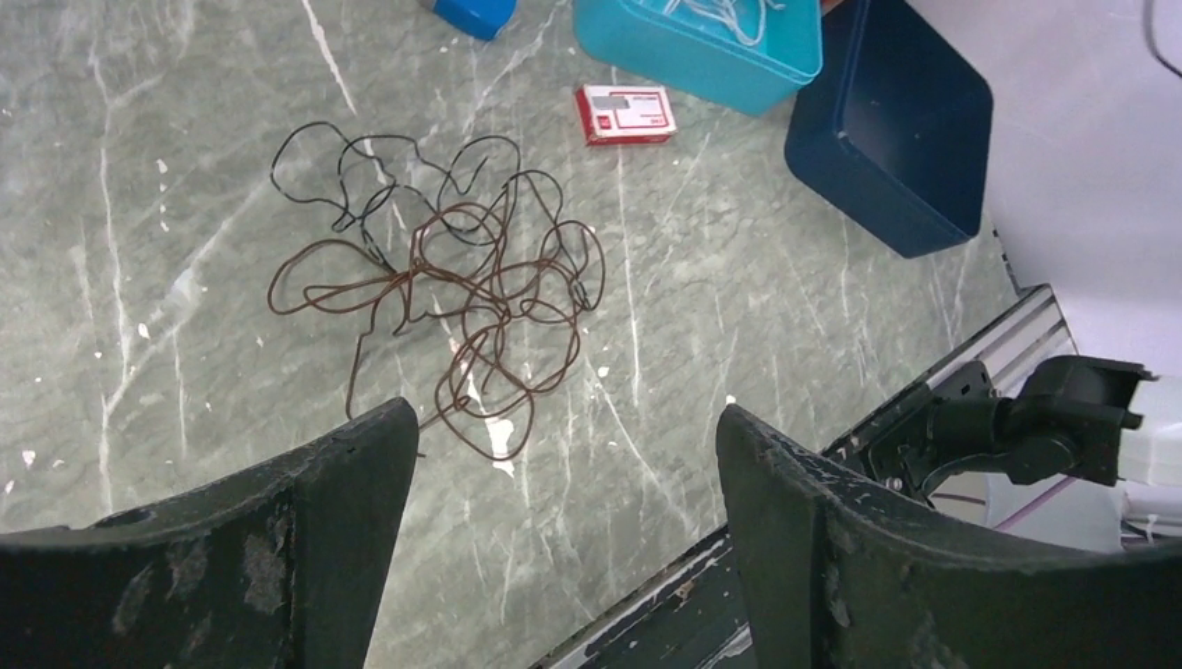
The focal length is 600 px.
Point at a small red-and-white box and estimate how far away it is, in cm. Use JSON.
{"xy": [626, 112], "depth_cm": 41.6}
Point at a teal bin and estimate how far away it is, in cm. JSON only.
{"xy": [675, 48], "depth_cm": 41.6}
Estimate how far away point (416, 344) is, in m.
0.339
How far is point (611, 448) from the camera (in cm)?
38.8
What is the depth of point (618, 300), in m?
0.407
